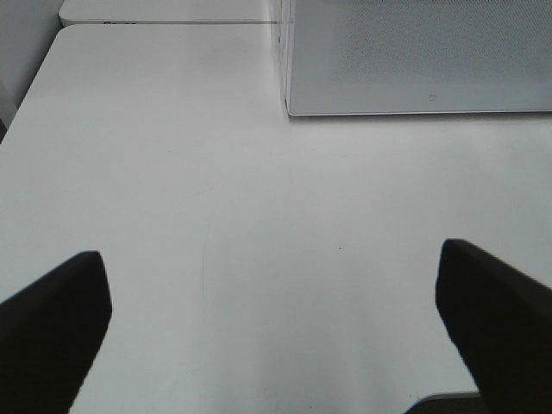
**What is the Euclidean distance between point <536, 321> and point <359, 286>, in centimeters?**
31.9cm.

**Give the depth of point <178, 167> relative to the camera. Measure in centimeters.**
48.8cm.

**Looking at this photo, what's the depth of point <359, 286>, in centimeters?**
39.5cm.

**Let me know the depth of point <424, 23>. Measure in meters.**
0.448m.

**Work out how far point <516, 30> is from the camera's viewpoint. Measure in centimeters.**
45.9cm.

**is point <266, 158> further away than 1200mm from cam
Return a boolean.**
False

